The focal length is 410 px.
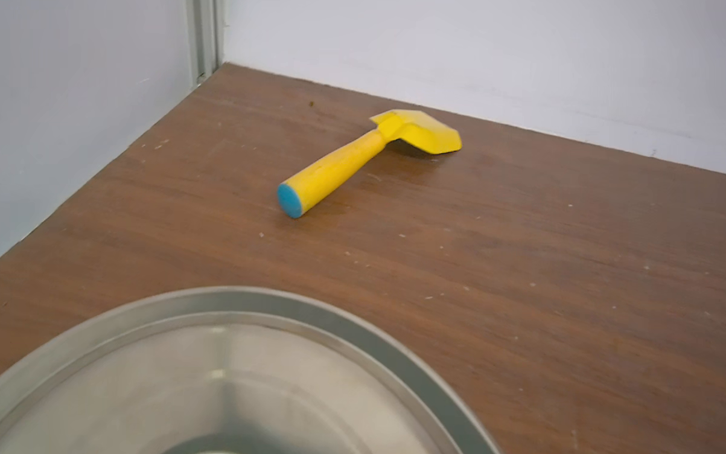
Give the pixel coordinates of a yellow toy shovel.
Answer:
(367, 156)

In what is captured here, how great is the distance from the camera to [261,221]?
1.001 feet

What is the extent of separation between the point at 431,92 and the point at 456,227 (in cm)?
21.6

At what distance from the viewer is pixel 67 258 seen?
0.240 m

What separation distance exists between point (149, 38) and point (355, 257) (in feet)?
1.038

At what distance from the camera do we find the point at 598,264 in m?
0.345

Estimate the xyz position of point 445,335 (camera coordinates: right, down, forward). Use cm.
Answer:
(4.8, 6.3, 26.3)

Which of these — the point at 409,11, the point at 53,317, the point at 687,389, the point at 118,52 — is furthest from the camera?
the point at 409,11

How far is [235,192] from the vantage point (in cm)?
32.5

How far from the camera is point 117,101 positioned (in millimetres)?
368

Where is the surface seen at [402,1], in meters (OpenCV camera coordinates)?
(0.039, -0.231, 0.470)

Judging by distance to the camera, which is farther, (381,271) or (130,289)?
(381,271)

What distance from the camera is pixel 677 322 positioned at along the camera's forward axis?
31.6 centimetres

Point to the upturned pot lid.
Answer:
[202, 389]

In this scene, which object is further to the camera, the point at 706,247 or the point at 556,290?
the point at 706,247

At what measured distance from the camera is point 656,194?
17.69 inches

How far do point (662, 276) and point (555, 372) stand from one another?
5.93 inches

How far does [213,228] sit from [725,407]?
32.4cm

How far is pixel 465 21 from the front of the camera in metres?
0.469
